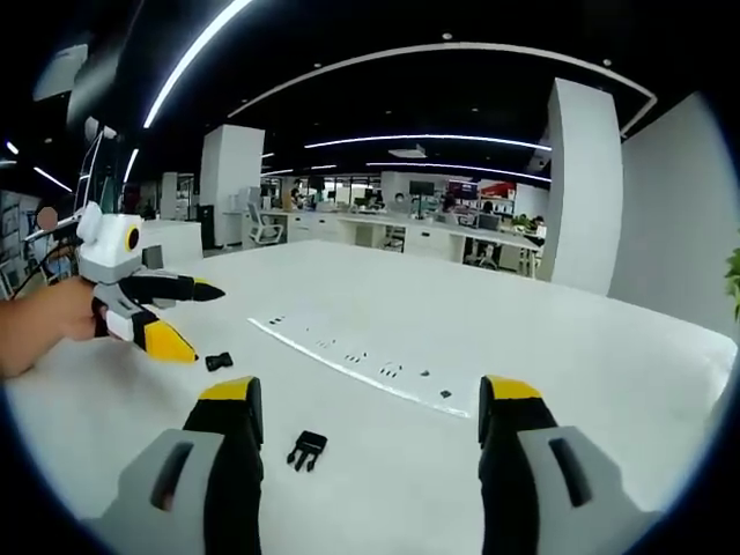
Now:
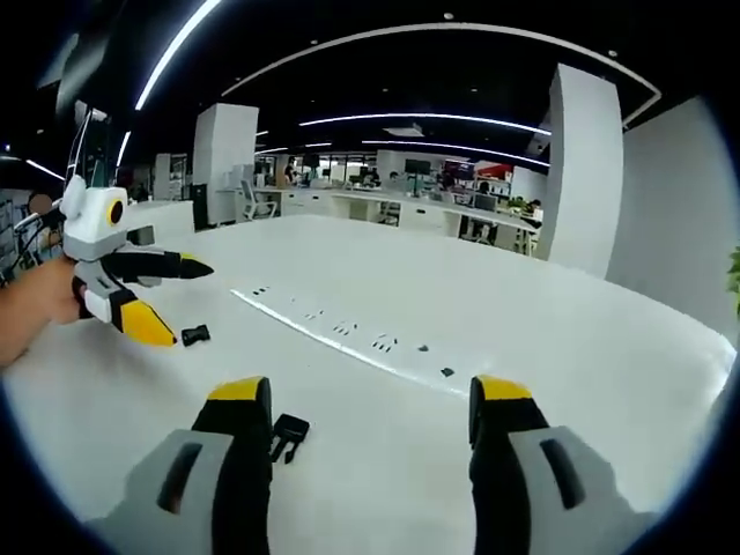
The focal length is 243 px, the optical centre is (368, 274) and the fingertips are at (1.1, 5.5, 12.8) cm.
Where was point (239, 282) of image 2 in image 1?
[255, 311]
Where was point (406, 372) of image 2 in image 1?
[411, 395]
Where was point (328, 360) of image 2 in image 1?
[342, 385]
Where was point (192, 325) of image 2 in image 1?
[215, 352]
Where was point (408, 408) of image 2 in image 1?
[413, 426]
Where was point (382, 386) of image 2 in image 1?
[390, 409]
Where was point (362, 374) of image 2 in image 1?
[372, 398]
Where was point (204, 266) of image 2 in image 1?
[216, 290]
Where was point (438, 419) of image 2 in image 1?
[444, 439]
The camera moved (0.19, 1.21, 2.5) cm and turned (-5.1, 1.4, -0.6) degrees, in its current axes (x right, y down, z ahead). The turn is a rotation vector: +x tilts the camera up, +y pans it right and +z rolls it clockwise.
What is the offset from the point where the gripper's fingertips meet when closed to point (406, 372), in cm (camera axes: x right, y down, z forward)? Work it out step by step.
In image 1: (411, 395)
Lens distortion: small
Corrected for the turn = (411, 395) rotated by (5.1, -1.4, 0.6) degrees = (402, 369)
Parallax in x = 402 − 406 = -4 px, too small to triangulate
Estimated depth ≈ 17.7 cm
Right of the camera ≈ 2.9 cm
Down from the camera ≈ 7.7 cm
Offset = (right, down, depth) − fingertips = (2.9, 7.7, 17.7) − (1.1, 5.5, 12.8) = (1.8, 2.2, 4.9) cm
Between the fingers? no
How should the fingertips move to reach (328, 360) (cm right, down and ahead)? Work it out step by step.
In image 1: (342, 385)
Lens distortion: small
Corrected for the turn = (342, 385) rotated by (5.1, -1.4, 0.6) degrees = (336, 360)
Parallax in x = 336 − 328 = 8 px, too small to triangulate
Estimated depth ≈ 18.5 cm
Right of the camera ≈ -3.2 cm
Down from the camera ≈ 6.9 cm
Offset = (right, down, depth) − fingertips = (-3.2, 6.9, 18.5) − (1.1, 5.5, 12.8) = (-4.3, 1.4, 5.7) cm
Between the fingers? no
